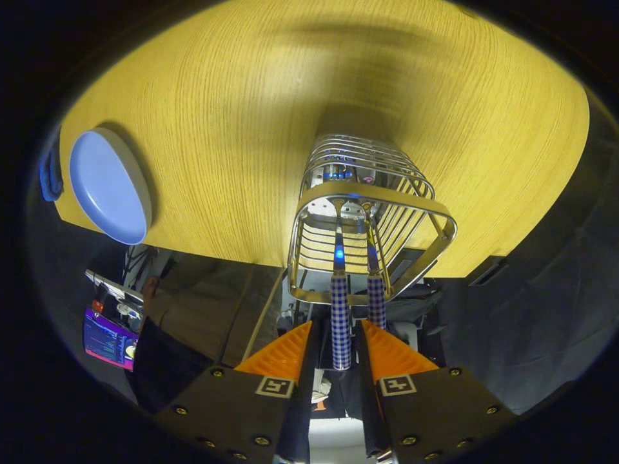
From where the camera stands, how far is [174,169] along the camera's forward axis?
0.634ft

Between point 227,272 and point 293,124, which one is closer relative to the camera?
point 293,124

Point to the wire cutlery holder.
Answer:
(431, 212)

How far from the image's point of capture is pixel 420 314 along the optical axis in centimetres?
95.7

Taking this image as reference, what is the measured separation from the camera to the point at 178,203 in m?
0.230

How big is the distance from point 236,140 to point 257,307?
0.393 m

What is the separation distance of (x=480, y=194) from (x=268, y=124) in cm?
23.8

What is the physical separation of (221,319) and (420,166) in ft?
1.455

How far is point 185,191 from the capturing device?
0.708ft

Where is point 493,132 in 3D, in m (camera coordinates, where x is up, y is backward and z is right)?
(0.117, -0.122, 0.171)

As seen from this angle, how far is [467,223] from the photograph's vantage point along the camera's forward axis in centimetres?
21.6

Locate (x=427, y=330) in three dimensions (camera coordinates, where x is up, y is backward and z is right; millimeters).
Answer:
(-593, -865, 602)

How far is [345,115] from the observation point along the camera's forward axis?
14.5 cm

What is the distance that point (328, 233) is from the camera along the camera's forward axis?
24.9 cm

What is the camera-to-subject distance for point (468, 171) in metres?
0.164

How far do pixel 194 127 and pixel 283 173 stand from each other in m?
0.108

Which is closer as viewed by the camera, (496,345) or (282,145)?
(282,145)

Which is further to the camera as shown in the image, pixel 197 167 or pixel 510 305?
pixel 510 305
